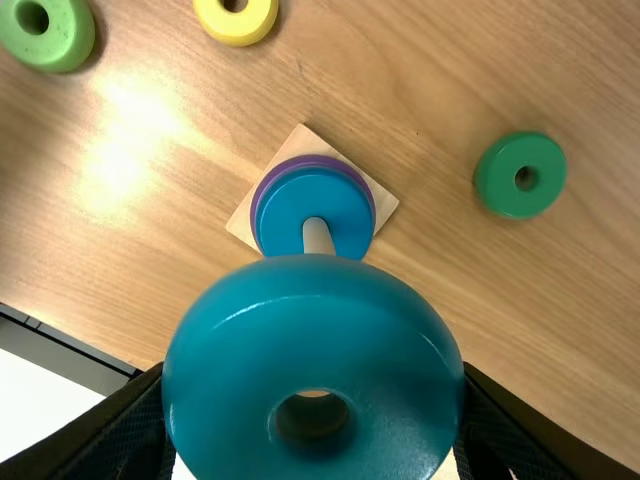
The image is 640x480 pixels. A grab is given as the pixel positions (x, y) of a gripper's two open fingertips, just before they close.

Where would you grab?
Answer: [[493, 227], [534, 115]]

